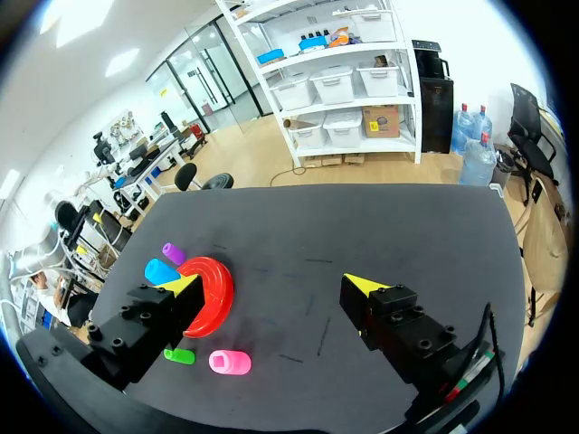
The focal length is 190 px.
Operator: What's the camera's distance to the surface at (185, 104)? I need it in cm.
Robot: 346.4cm
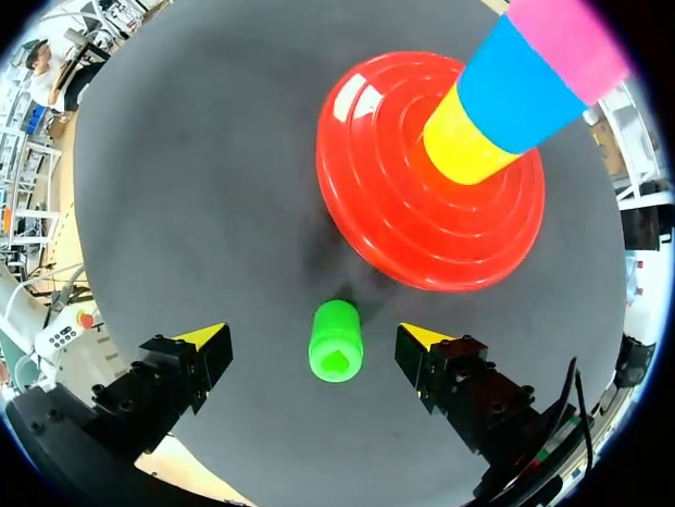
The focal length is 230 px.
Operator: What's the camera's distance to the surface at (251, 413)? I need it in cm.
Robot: 14.3cm
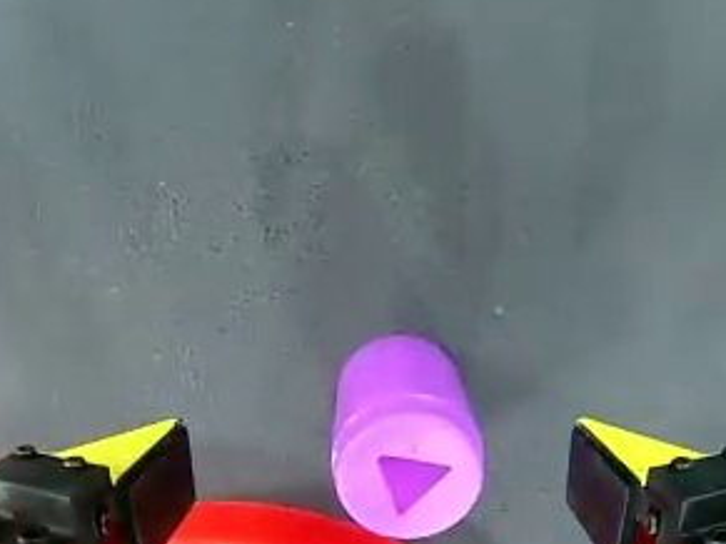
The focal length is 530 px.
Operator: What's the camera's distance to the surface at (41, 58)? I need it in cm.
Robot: 14.6cm
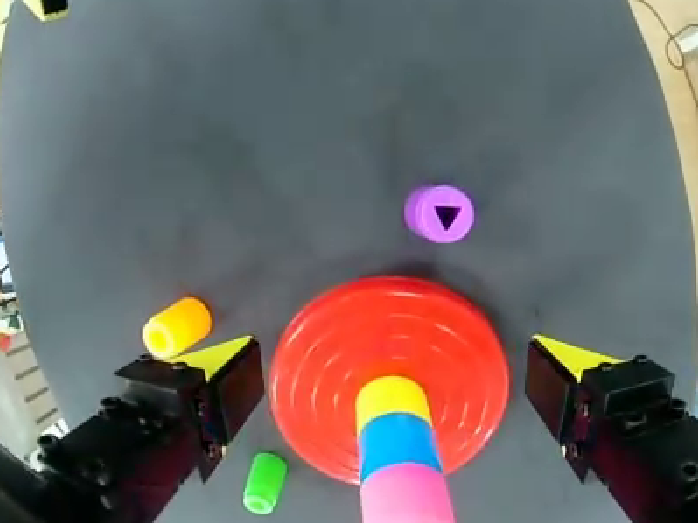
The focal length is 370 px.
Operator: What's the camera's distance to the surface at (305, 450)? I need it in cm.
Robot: 24.7cm
